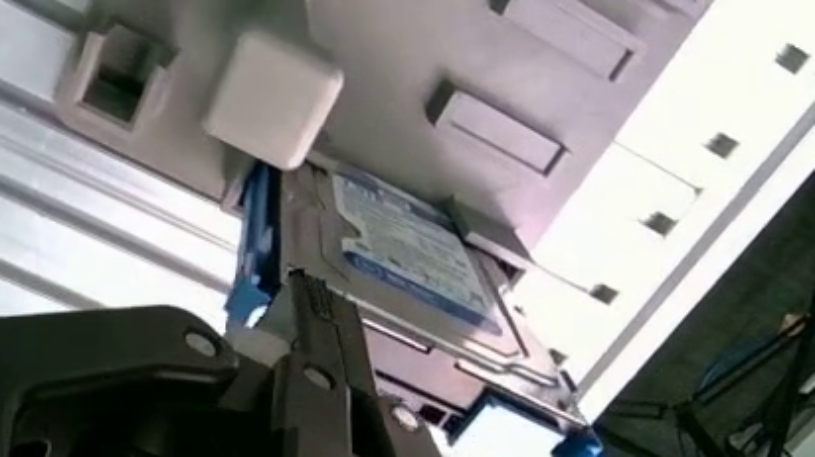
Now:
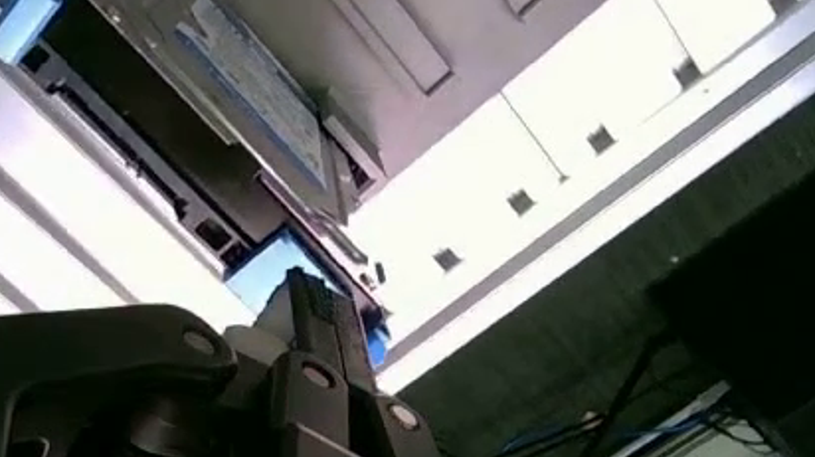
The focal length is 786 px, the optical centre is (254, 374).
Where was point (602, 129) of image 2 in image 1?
[720, 135]
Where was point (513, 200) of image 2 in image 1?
[652, 223]
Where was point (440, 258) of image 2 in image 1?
[597, 294]
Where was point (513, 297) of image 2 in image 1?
[680, 306]
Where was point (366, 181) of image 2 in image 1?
[517, 272]
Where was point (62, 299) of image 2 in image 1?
hidden
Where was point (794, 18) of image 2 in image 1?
out of view
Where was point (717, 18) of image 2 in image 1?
[809, 5]
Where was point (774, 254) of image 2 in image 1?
out of view
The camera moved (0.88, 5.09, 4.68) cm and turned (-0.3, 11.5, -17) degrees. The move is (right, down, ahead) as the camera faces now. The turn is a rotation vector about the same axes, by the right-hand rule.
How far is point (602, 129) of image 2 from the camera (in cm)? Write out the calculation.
In image 1: (720, 135)
Lens distortion: small
With the camera's turn undone = (720, 135) rotated by (0.3, -11.5, 17) degrees = (573, 265)
Disparity in y = 265 - 129 = 136 px
Pixels from centre = 265 - 374 = -109 px
Depth = (focal length * move down - pixels from centre * move ahead) / disparity = (786 * 5.09 - (-109) * 4.68) / 136 = (4000.74 - (-510.12)) / 136 = 4510.86 / 136 = 33.2 cm
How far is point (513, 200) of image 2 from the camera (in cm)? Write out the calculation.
In image 1: (652, 223)
Lens distortion: small
With the camera's turn undone = (652, 223) rotated by (0.3, -11.5, 17) degrees = (496, 322)
Disparity in y = 322 - 200 = 122 px
Pixels from centre = 322 - 374 = -52 px
Depth = (focal length * move down - pixels from centre * move ahead) / disparity = (786 * 5.09 - (-52) * 4.68) / 122 = (4000.74 - (-243.36)) / 122 = 4244.1 / 122 = 34.8 cm
